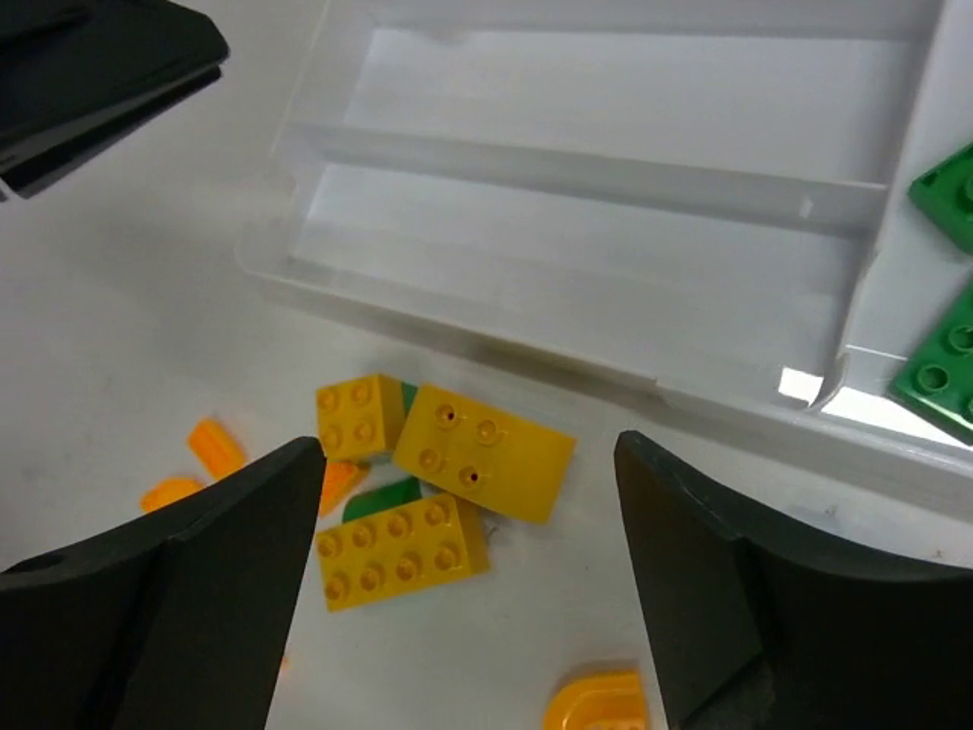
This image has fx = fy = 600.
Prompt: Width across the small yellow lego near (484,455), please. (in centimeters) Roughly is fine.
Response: 3 centimeters.

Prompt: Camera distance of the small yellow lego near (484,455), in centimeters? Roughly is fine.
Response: 20 centimeters.

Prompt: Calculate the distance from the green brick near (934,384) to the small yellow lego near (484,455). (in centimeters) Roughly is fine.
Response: 15 centimeters.

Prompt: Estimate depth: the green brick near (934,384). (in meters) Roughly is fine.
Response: 0.19 meters.

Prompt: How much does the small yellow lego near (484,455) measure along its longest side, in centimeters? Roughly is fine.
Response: 6 centimeters.

